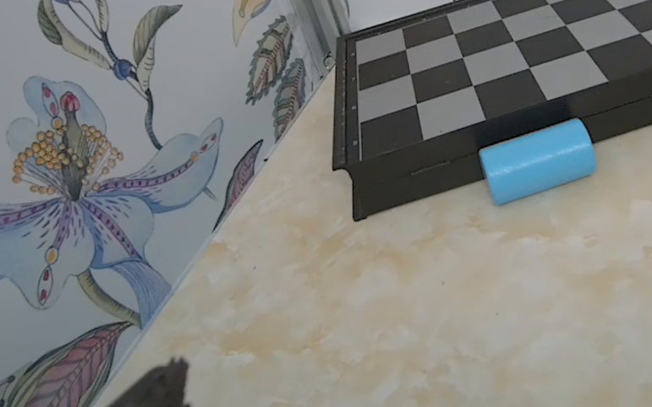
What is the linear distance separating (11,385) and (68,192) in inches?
3.63

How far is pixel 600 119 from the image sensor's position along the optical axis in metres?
0.291

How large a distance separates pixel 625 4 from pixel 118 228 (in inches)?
13.67

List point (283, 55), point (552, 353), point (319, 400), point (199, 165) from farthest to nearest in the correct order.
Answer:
1. point (283, 55)
2. point (199, 165)
3. point (319, 400)
4. point (552, 353)

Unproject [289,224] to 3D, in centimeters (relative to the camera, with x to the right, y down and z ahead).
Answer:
(-1.8, 0.9, 35.6)

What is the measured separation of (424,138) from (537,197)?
0.221ft

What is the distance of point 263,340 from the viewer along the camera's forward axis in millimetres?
302

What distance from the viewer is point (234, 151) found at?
484 millimetres

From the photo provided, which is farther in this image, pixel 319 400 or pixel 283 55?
pixel 283 55

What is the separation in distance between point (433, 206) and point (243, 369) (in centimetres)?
11.6

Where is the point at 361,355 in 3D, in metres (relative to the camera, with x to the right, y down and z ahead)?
(0.019, 0.061, 0.272)

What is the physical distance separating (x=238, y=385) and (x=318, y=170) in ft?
0.448

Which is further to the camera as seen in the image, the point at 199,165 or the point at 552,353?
the point at 199,165

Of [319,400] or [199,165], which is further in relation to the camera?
[199,165]

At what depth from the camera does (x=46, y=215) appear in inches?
14.32

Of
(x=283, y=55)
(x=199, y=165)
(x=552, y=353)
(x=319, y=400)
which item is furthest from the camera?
(x=283, y=55)

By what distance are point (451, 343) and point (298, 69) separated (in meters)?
0.350

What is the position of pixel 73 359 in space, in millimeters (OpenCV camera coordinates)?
(-133, 75, 384)

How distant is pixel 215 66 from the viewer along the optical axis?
0.461 m

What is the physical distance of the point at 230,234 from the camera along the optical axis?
0.371 metres

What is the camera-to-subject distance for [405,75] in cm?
35.9

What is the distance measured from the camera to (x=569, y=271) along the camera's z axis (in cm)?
25.4

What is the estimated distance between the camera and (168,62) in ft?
1.392
